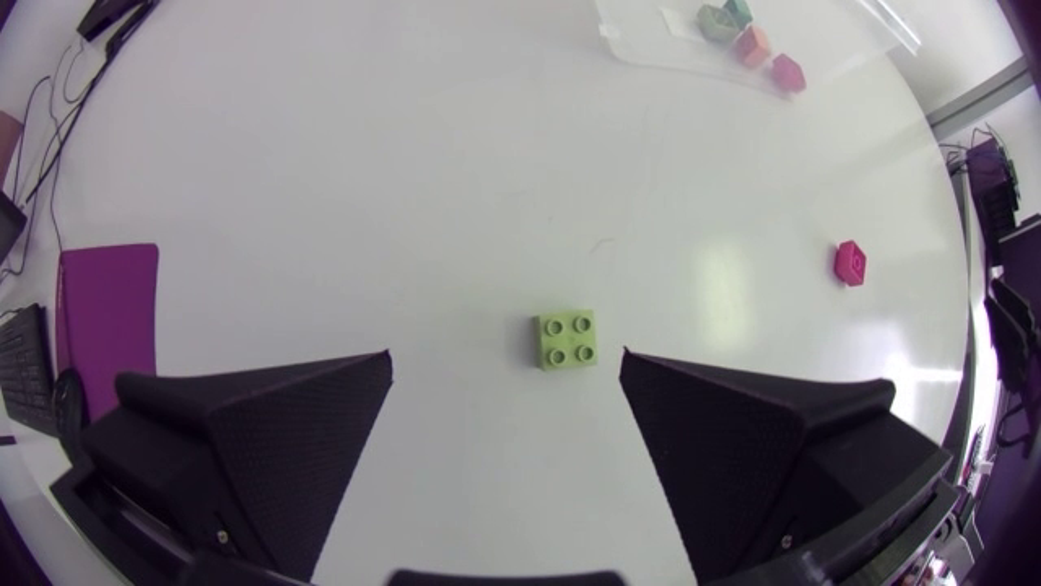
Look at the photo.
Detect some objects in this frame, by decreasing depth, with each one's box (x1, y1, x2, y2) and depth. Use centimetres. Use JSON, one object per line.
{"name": "green toy brick", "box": [696, 5, 740, 42], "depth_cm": 25.3}
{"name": "pink hexagonal block", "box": [771, 54, 807, 93], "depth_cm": 25.3}
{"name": "orange block", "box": [734, 24, 771, 68], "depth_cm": 24.8}
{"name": "green toy brick", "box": [535, 309, 599, 371], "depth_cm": 19.7}

